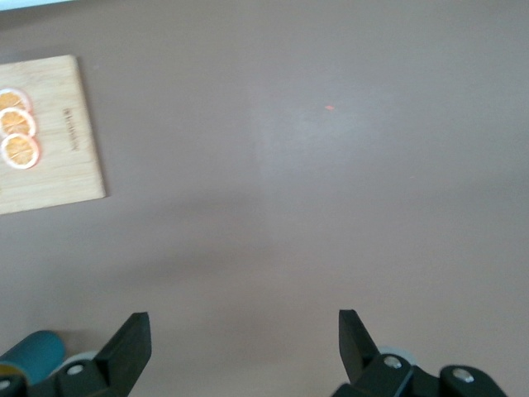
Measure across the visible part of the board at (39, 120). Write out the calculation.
True size: about 23.8 cm
Endpoints: (30, 60), (52, 205)
Apparent size = sqrt((52 - 30)^2 + (205 - 60)^2) = 147 px
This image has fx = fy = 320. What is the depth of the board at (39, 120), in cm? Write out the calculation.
Distance from the camera = focal length * true size / apparent size = 320 * 23.8 / 147 = 51.8 cm
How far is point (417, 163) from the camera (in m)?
0.571
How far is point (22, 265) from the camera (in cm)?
56.6
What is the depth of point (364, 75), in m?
0.550
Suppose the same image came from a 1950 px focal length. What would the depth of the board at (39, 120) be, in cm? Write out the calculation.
Distance from the camera = focal length * true size / apparent size = 1950 * 23.8 / 147 = 315.7 cm
